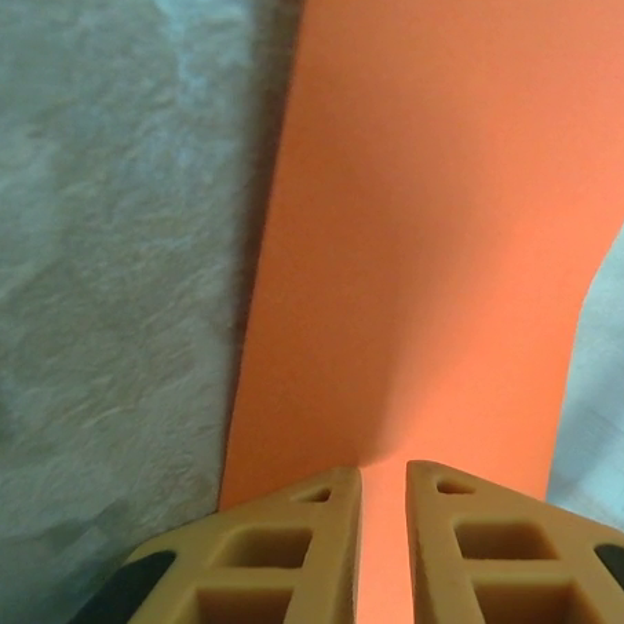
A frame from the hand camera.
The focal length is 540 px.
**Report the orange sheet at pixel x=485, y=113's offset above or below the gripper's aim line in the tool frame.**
Up 6.2 cm.

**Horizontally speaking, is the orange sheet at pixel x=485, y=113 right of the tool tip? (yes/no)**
Yes.

